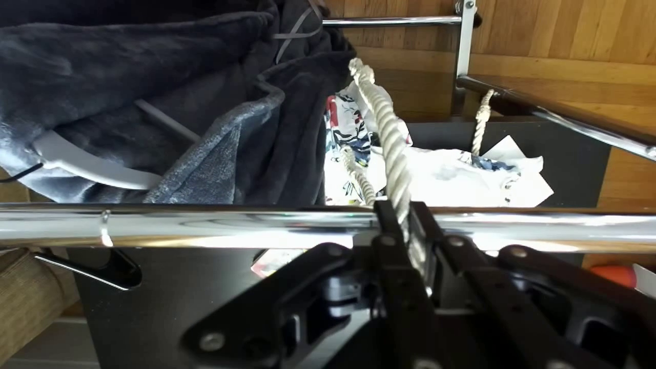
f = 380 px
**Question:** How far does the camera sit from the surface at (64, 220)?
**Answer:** 6.8 in

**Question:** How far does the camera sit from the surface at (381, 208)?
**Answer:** 6.1 in

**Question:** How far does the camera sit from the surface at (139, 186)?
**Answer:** 11.2 in

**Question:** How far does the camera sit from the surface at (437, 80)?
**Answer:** 39.1 in

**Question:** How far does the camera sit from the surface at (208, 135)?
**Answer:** 12.0 in

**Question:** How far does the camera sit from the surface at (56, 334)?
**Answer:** 34.2 in

